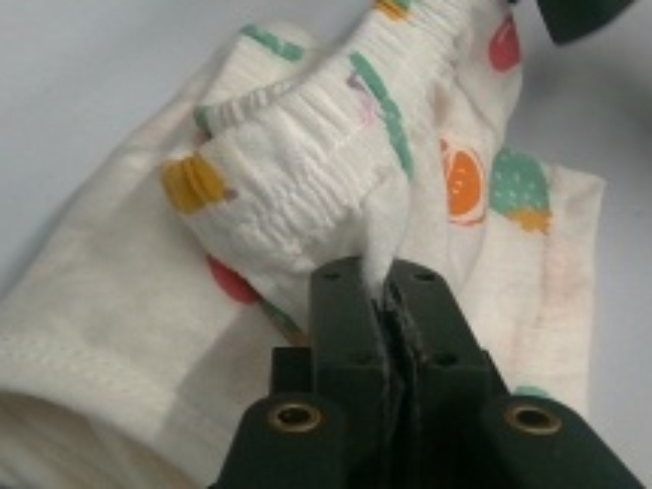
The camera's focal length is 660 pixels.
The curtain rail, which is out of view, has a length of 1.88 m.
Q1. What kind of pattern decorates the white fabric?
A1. The white fabric is decorated with a colourful fruit print.

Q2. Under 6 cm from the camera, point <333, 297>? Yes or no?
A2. no

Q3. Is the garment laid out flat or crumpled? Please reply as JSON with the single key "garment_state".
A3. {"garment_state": "crumpled"}

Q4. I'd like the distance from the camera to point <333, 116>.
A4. around 10.5 cm

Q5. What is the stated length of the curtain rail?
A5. 1.88 m

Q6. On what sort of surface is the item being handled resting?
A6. It is resting on a plain, pale grey or whitish surface.

